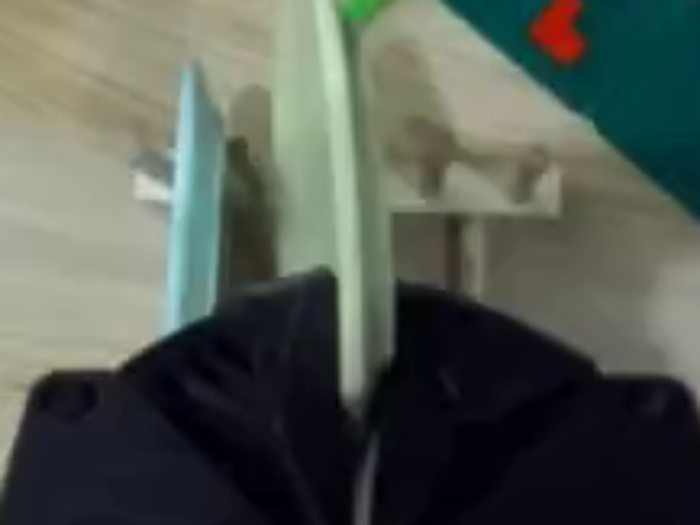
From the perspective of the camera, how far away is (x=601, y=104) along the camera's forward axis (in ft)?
1.167

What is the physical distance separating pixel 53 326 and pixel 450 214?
126 mm

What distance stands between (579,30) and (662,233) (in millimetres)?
67

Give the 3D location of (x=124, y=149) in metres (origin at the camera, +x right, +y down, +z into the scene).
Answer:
(-0.070, -0.035, 0.367)

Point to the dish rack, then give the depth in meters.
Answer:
[488,201], 0.344 meters

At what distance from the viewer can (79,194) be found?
14.42 inches

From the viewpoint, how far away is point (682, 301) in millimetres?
354

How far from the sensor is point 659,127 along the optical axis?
355 mm

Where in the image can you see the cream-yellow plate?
[311, 143]

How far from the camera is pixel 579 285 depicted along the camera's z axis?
0.356 m

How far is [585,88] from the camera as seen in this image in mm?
356

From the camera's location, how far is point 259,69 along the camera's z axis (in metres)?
0.365

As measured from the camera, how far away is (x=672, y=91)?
13.97 inches

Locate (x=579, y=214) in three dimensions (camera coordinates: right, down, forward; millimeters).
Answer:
(69, -15, 358)
